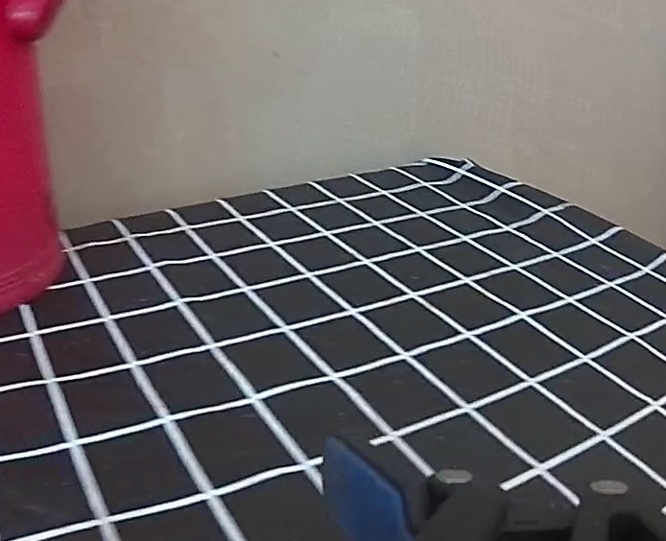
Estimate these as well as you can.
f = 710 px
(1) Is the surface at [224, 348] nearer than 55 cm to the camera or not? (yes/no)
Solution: Yes.
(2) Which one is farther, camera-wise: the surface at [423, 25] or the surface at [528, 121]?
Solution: surface at [528, 121]
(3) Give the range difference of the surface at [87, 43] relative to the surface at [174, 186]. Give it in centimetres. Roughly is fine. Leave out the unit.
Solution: -7
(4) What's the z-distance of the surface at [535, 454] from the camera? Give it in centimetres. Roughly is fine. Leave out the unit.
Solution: 27
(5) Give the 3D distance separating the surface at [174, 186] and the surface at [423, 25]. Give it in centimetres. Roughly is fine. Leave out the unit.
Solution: 25
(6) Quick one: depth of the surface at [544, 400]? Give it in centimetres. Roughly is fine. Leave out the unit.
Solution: 30
